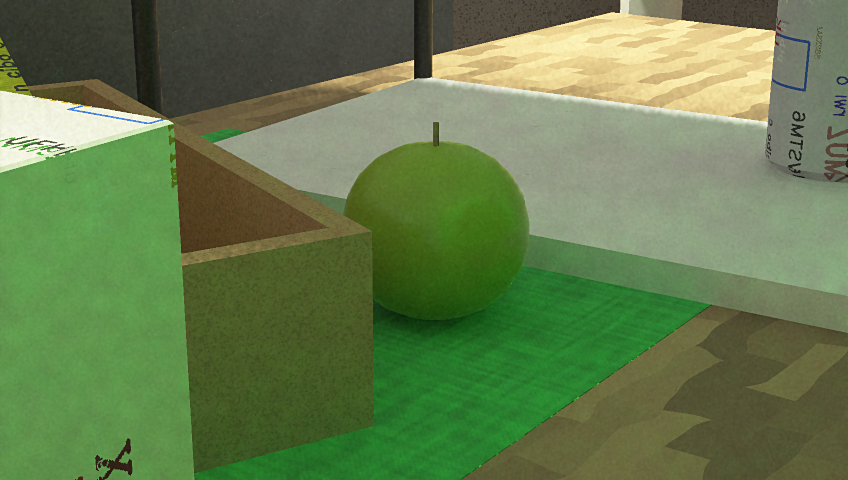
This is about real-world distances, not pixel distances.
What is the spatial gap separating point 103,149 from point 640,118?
64.9 centimetres

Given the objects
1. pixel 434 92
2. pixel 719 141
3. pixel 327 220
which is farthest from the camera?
pixel 434 92

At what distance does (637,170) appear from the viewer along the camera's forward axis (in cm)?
75.6

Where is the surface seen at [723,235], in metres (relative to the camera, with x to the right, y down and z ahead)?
(0.145, -0.002, 0.646)

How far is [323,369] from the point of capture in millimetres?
469

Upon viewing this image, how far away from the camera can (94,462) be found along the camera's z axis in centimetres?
27.8

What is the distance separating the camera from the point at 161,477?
29.7cm

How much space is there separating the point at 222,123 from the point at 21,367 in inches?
27.04

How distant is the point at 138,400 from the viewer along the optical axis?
0.287 meters

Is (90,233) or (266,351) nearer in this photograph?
(90,233)

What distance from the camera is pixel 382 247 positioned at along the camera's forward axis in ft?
1.806

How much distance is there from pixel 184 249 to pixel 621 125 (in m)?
0.358

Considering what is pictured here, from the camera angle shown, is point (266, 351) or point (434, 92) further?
point (434, 92)

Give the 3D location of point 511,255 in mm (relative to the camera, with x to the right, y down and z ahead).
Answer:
(37, 7, 560)

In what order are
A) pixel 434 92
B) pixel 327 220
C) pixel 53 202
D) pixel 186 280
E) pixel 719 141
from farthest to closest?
pixel 434 92 → pixel 719 141 → pixel 327 220 → pixel 186 280 → pixel 53 202

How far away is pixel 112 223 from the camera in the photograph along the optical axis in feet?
0.888

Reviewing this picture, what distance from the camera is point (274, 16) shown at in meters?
1.317

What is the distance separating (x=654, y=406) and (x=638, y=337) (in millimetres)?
66

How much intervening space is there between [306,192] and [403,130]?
145 millimetres

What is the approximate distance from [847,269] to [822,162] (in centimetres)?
14.1

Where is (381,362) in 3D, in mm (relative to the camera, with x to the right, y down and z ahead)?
(-17, 50, 542)

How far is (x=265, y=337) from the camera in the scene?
453 mm

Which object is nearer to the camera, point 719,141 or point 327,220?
point 327,220
